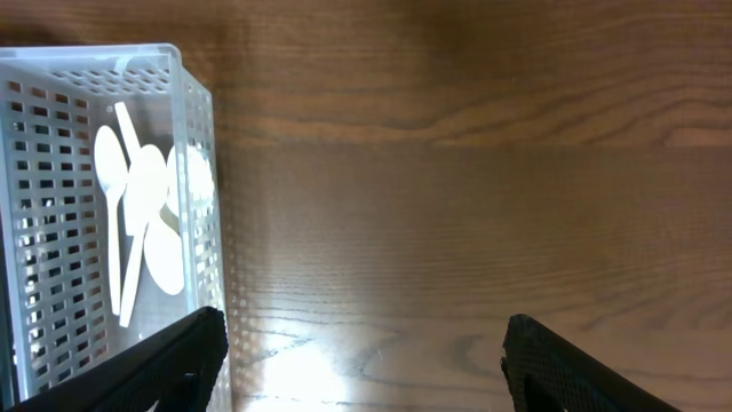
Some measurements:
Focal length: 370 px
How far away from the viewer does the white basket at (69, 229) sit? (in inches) roughly 11.7 in
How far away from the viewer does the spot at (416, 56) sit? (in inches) roughly 13.3 in
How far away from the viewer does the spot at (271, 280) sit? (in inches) roughly 13.6 in
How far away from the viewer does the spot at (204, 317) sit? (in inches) roughly 3.4 in
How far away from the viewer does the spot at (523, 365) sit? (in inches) roughly 3.3 in
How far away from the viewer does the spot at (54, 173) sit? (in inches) roughly 11.1 in
